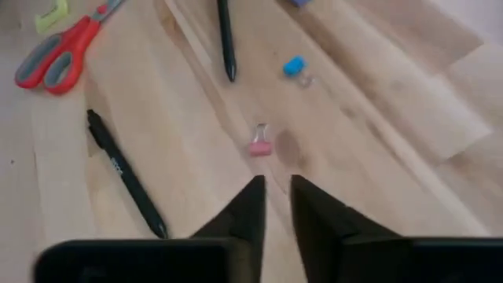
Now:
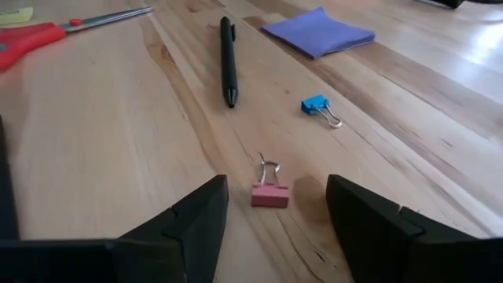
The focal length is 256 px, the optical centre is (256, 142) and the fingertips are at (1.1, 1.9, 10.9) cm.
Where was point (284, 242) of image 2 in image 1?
[270, 177]
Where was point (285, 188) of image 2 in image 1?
[270, 143]
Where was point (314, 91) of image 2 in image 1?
[296, 49]
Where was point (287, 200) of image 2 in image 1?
[270, 150]
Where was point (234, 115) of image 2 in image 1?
[236, 85]
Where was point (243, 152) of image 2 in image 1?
[243, 119]
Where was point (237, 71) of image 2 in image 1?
[234, 38]
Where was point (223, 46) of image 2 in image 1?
[220, 13]
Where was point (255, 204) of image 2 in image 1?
[252, 156]
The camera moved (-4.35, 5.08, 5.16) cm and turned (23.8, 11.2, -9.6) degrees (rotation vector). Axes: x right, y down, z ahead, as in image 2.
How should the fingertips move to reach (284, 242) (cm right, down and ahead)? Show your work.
Match in image 1: (270, 177)
Lens distortion: small
Corrected for the turn = (270, 177) rotated by (-23.8, -11.2, 9.6) degrees = (200, 298)
Parallax in x = 200 - 284 = -84 px
Pixels from centre = 200 - 256 = -56 px
Depth = (focal length * move right - pixels from centre * move ahead) / parallax = (256 * (-4.35) - (-56) * 5.16) / (-84) = (-1113.6 - (-288.96)) / (-84) = -824.64 / (-84) = 9.8 cm
Right of the camera = (x - centre x) * depth / focal length = (284 - 256) * 9.8 / 256 = 1.1 cm
Down from the camera = (y - centre y) * depth / focal length = (242 - 142) * 9.8 / 256 = 3.8 cm
Offset = (right, down, depth) - fingertips = (1.1, 3.8, 9.8) - (1.1, 1.9, 10.9) = (0.0, 1.9, -1.1) cm
Between the fingers? maybe
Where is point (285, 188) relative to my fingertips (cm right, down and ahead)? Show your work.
Match in image 1: (270, 143)
Lens distortion: small
Corrected for the turn = (270, 143) rotated by (-23.8, -11.2, 9.6) degrees = (208, 255)
Parallax in x = 208 - 285 = -77 px
Pixels from centre = 208 - 256 = -48 px
Depth = (focal length * move right - pixels from centre * move ahead) / parallax = (256 * (-4.35) - (-48) * 5.16) / (-77) = (-1113.6 - (-247.68)) / (-77) = -865.92 / (-77) = 11.2 cm
Right of the camera = (x - centre x) * depth / focal length = (285 - 256) * 11.2 / 256 = 1.3 cm
Down from the camera = (y - centre y) * depth / focal length = (188 - 142) * 11.2 / 256 = 2.0 cm
Offset = (right, down, depth) - fingertips = (1.3, 2.0, 11.2) - (1.1, 1.9, 10.9) = (0.2, 0.1, 0.3) cm
Between the fingers? yes
